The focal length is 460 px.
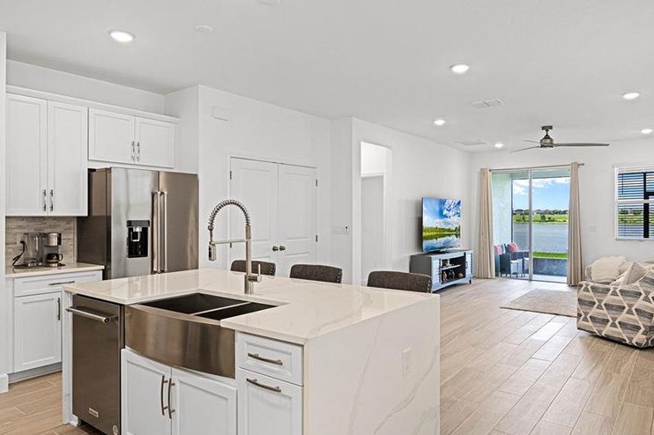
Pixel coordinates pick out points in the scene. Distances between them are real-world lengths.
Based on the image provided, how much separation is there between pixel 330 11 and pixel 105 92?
289cm

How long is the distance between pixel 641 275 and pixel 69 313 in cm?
530

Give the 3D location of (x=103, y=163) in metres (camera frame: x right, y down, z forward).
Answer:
(-2.10, -0.51, 4.51)

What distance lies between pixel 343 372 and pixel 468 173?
8766mm

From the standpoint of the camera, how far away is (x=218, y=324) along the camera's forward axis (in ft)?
6.71

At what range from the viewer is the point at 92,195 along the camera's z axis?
174 inches

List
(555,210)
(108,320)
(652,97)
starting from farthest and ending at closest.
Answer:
(555,210) > (652,97) > (108,320)

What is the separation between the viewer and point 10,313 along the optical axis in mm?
3781

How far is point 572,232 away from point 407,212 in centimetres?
342

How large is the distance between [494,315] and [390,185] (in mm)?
2545

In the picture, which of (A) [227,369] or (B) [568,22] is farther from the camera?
(B) [568,22]

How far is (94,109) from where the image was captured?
4429 mm

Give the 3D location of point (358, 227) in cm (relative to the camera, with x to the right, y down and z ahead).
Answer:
(45, 14, 649)

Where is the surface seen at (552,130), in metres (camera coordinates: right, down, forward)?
(3.60, -1.39, 7.20)

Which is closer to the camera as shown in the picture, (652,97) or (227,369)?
(227,369)

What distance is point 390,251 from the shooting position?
7367 mm

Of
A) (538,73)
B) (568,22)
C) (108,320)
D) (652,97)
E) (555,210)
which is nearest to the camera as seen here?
(108,320)

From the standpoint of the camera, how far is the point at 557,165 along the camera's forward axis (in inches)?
350

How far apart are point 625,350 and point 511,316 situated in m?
1.64

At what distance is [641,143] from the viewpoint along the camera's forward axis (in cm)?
797

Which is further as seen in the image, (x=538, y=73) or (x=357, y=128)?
(x=357, y=128)

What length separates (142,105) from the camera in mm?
5179

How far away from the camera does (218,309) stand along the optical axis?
2.54 m
